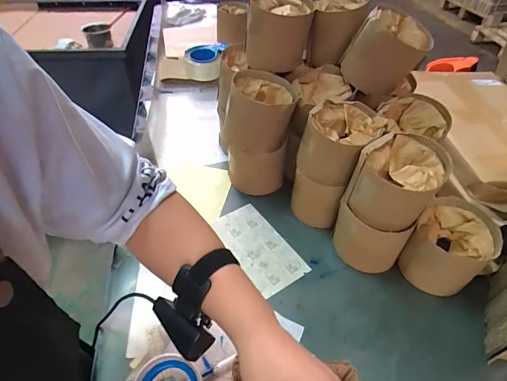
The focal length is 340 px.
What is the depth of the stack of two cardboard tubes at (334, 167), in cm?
62.9
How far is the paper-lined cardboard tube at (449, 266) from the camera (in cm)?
56.2
